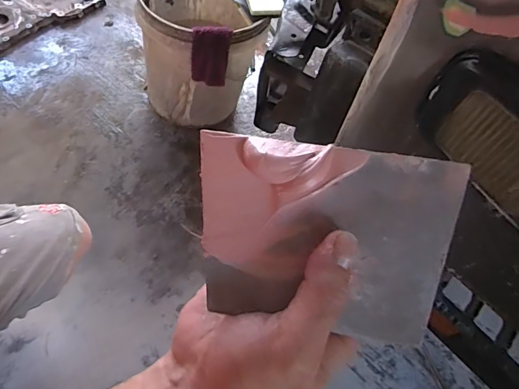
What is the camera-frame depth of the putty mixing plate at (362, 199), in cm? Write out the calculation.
Edge pixels: (202, 224), (447, 256)
Physical size across the view ≈ 13.3 cm
Size in pixels = sqrt((447 - 202)^2 + (256 - 224)^2) = 247 px
Focal length ≈ 400 px
Depth = focal length * physical size / size in pixels = 400 * 13.3 / 247 = 21.5 cm
